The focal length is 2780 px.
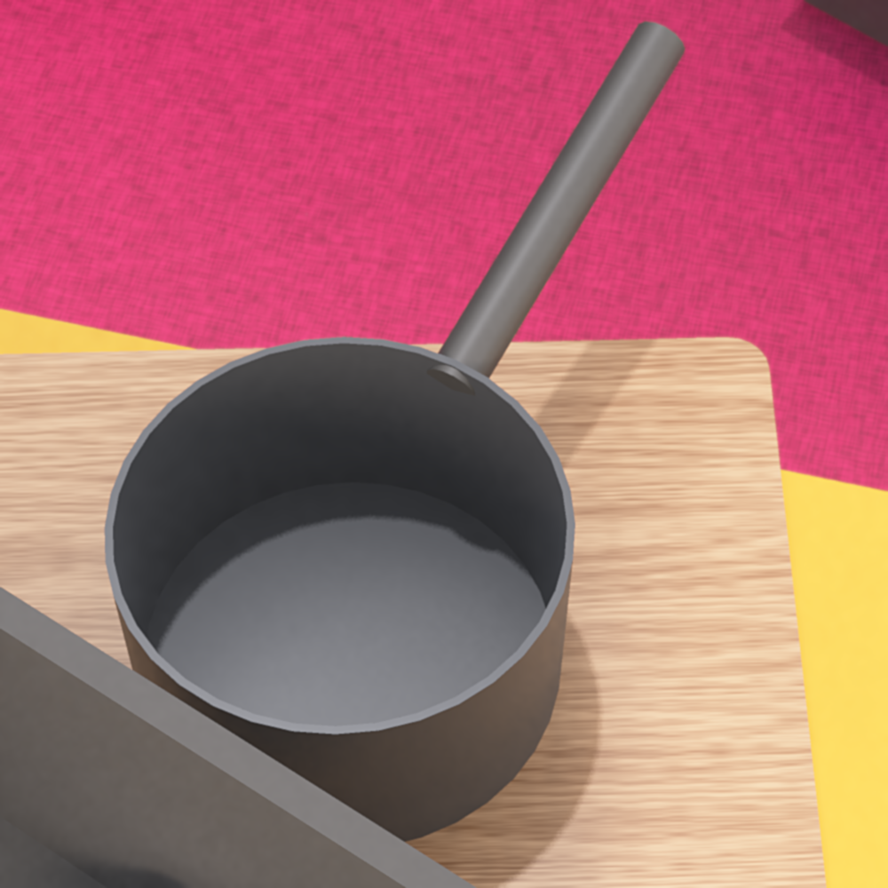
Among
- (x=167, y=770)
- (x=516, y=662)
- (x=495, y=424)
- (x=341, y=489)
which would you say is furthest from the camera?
(x=341, y=489)

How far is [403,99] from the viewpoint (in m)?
2.356

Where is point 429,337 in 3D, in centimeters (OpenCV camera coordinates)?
(-1.2, -8.4, 221.4)

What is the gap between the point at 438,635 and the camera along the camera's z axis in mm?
1083

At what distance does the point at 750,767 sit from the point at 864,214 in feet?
4.224

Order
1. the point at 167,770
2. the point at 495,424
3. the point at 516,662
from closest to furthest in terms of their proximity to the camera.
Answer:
the point at 167,770
the point at 516,662
the point at 495,424

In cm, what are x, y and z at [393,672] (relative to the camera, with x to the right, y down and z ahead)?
(-1.9, 8.8, 107.3)

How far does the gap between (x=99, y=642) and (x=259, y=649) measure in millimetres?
64

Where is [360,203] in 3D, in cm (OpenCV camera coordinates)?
(-6.8, -19.8, 229.2)

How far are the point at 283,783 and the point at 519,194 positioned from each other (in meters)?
1.473

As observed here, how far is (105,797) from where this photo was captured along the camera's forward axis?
0.951 meters

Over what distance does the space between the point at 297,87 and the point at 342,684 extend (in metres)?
1.356

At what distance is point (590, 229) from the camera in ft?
7.463

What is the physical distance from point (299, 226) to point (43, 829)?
129.9 cm

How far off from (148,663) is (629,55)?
0.312m

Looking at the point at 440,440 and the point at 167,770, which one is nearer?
the point at 167,770

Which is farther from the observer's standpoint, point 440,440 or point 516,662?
point 440,440

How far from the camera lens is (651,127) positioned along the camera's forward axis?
233.6 centimetres

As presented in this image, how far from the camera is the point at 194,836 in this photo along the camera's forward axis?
92.5cm

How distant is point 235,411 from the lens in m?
1.065

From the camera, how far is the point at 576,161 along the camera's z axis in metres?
1.077

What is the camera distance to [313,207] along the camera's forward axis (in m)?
2.290
